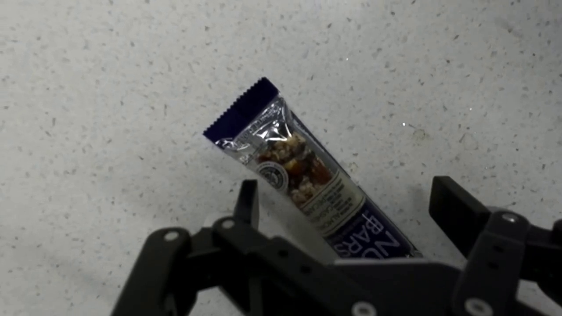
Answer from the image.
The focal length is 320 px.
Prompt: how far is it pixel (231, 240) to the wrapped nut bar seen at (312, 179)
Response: ~8.4 centimetres

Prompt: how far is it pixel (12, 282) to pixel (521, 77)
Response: ~34.8 centimetres

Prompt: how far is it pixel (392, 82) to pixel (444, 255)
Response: ~11.3 centimetres

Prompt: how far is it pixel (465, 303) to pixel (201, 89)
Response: ~16.3 centimetres

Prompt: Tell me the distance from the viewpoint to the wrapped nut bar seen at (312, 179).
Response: 17.8 centimetres.

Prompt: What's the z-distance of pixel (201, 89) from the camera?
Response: That's 18.8 centimetres.

